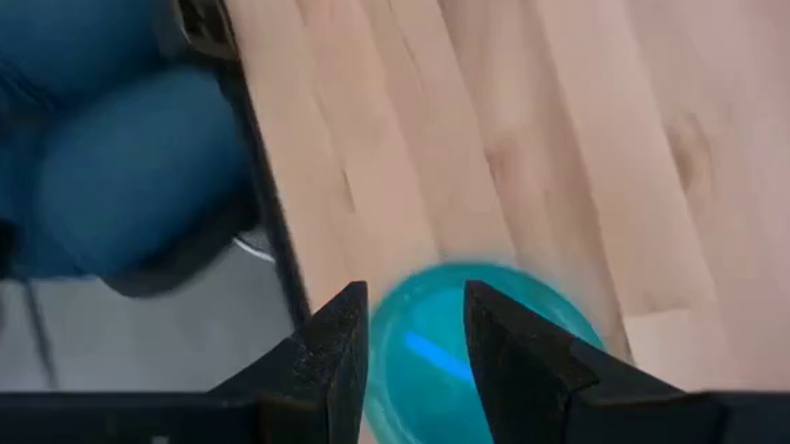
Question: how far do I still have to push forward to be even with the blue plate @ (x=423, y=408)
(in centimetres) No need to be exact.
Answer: 14 cm or so.

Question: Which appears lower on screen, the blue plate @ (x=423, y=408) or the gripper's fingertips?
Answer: In the 2D image, the blue plate @ (x=423, y=408) appears lower than the gripper's fingertips.

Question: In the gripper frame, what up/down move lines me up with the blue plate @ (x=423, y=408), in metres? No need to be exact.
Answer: Move the gripper 0.16 m down.

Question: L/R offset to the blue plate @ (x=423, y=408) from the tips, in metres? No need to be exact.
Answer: 0.02 m right or so.

